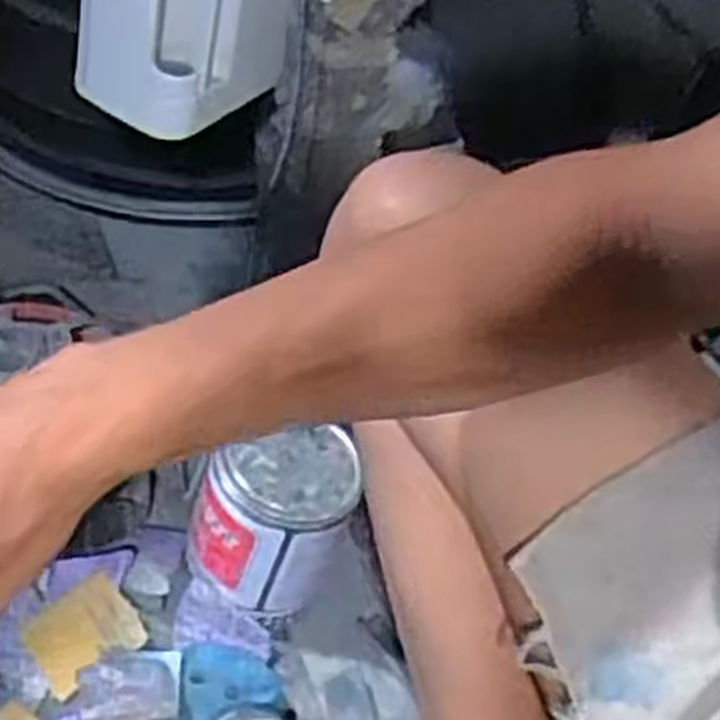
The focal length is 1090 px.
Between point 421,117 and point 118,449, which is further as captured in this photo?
point 421,117

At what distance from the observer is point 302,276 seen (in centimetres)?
41.5

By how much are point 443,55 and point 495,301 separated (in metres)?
0.904

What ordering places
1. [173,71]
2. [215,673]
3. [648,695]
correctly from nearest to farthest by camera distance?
[648,695] < [173,71] < [215,673]

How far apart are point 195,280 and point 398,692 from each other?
1.362 feet

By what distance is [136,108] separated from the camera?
669mm

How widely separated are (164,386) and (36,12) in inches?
26.27

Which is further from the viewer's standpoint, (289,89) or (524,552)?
(289,89)

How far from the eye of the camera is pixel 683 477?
1.591 feet

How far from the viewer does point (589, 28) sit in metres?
1.261

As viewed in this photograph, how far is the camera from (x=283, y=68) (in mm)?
708

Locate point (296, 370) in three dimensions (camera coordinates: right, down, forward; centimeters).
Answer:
(-2.3, 0.3, 38.8)

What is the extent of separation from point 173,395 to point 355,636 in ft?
1.576

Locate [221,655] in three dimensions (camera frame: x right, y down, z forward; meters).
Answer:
(-0.096, 0.200, 0.757)

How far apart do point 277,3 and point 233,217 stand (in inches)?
16.07

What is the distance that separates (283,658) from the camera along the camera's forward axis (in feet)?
2.605

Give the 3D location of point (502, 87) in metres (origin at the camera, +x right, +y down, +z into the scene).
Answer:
(0.166, -0.323, 1.311)

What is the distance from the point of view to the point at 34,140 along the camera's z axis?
1.029 meters

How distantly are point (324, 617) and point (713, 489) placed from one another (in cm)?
39.8

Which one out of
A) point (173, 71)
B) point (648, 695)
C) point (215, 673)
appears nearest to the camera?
point (648, 695)

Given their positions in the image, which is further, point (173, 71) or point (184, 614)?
point (184, 614)

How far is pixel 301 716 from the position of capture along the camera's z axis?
76.4 centimetres

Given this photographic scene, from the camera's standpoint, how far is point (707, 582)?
0.478 m
